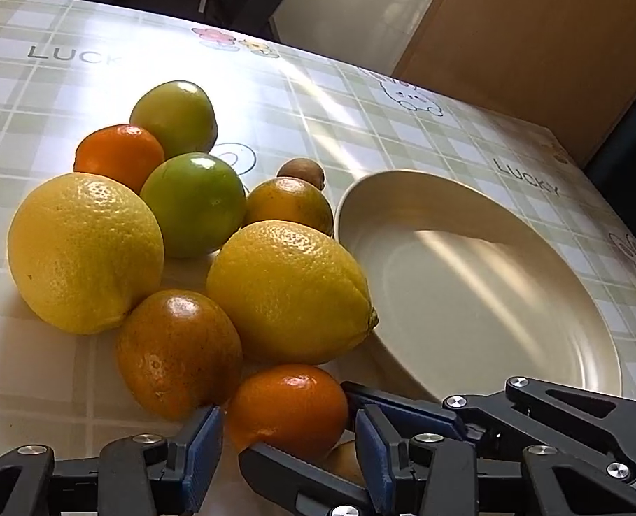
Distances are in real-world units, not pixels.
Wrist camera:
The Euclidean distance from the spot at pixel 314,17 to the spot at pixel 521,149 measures 97 centimetres.
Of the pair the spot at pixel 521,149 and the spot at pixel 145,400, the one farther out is the spot at pixel 521,149.
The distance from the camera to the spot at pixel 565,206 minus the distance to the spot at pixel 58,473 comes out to 40 centimetres.
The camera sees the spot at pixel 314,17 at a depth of 132 centimetres.
